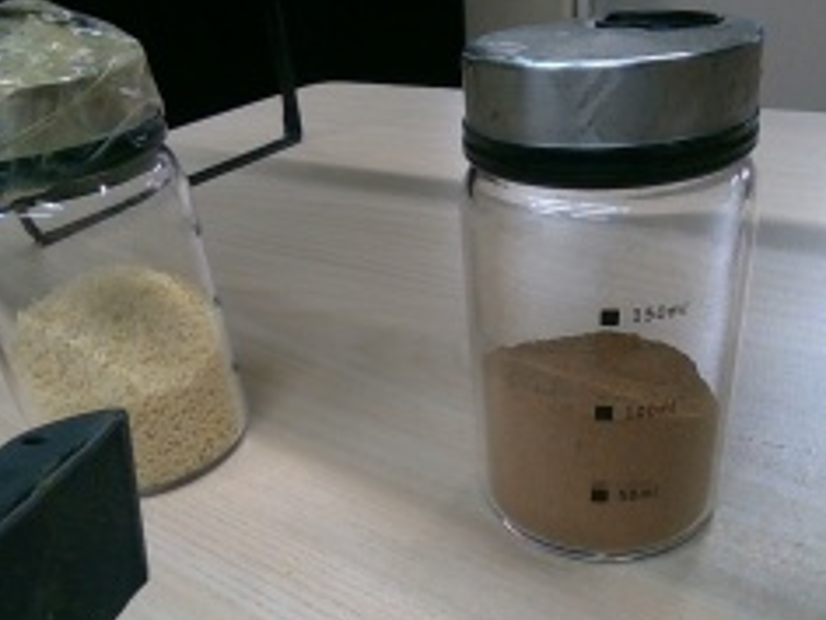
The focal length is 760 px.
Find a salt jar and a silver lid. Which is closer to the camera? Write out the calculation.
Salt jar: pixel (29, 106), depth ≈ 15.7 cm
Silver lid: pixel (631, 78), depth ≈ 12.0 cm
Compare the depths: 12.0 < 15.7
Answer: silver lid
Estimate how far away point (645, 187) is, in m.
0.129
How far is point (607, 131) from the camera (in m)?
0.124
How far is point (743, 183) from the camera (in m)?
0.141
